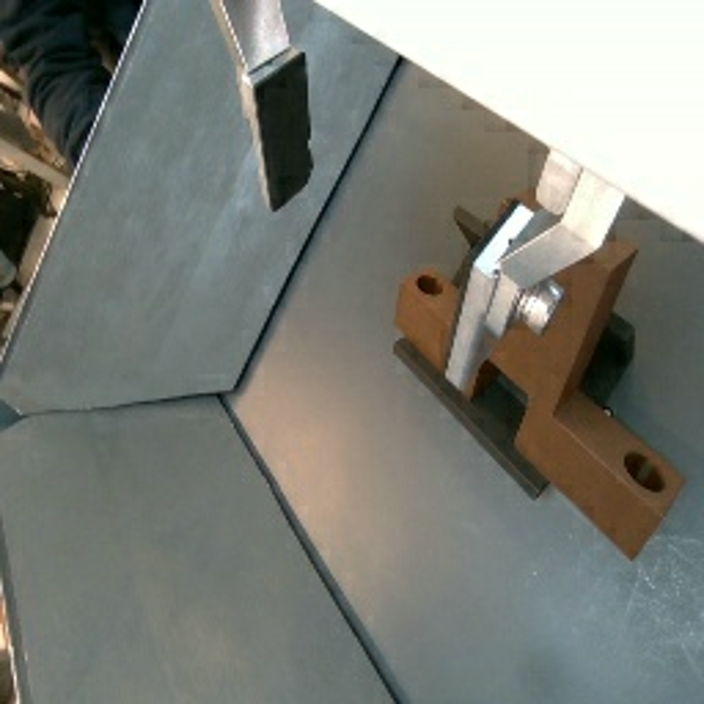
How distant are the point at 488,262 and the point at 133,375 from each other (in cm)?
40.9

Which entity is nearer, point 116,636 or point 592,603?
point 592,603

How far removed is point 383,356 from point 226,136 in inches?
8.40

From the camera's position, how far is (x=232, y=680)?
0.300 m

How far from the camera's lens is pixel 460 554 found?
295mm

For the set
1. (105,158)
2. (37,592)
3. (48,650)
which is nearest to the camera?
(48,650)

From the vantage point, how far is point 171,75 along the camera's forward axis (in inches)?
15.32

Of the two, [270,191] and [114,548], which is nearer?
[270,191]

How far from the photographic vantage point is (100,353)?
1.400 ft

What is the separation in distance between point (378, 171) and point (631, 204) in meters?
0.200

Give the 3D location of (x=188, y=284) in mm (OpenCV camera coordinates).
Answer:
(-152, -49, 418)

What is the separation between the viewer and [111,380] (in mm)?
432

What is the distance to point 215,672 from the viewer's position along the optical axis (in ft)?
0.994

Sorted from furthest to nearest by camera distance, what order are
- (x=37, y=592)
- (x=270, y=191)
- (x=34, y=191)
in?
(x=34, y=191), (x=37, y=592), (x=270, y=191)

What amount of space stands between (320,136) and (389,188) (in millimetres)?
77

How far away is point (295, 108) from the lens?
14.8 cm

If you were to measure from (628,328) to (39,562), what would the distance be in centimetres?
43.4

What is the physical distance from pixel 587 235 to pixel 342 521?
0.291 m

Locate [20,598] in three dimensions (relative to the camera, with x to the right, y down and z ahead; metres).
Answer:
(-0.248, 0.142, 0.326)

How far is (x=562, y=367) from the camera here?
22.1 centimetres

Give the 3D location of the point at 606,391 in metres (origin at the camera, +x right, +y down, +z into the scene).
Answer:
(0.159, 0.018, 0.258)

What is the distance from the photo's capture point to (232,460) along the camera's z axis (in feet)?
1.334

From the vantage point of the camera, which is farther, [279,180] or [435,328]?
[435,328]
